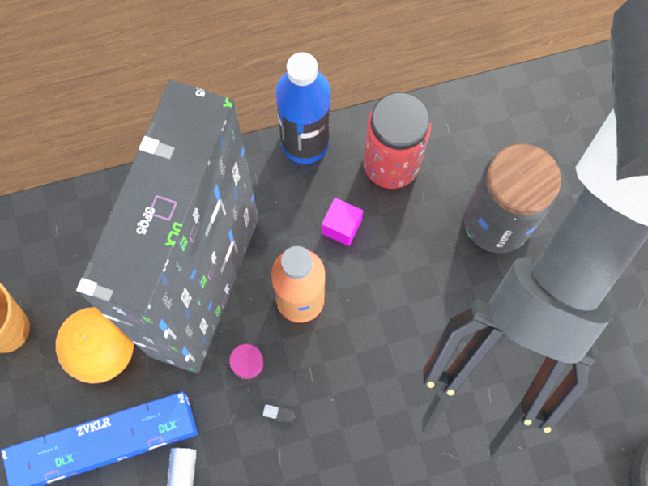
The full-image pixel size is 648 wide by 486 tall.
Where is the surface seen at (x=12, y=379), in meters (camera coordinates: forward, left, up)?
(0.961, 0.343, -0.150)

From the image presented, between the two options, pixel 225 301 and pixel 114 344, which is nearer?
pixel 114 344

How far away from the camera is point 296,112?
2.989 ft

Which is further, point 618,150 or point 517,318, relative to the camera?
point 517,318

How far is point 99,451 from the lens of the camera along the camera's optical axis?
0.90 meters

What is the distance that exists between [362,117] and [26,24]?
1.08 m

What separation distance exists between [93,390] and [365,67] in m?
1.06

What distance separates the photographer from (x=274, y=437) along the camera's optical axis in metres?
0.94

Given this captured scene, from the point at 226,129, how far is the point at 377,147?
0.24 meters

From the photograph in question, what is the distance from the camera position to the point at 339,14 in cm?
185.3

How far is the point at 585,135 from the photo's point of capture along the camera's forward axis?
3.445 ft

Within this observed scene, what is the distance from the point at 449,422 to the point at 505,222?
8.96 inches

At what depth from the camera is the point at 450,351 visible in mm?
574

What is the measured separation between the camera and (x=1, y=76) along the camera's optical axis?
5.924ft

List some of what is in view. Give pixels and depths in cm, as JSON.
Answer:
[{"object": "jar", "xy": [512, 198], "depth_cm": 87.2}, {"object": "bottle", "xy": [304, 110], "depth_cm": 90.7}]

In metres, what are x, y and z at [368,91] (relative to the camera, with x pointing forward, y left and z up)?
(1.801, -0.093, 0.313)

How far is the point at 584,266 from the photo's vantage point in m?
0.52

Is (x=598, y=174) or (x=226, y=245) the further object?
(x=226, y=245)
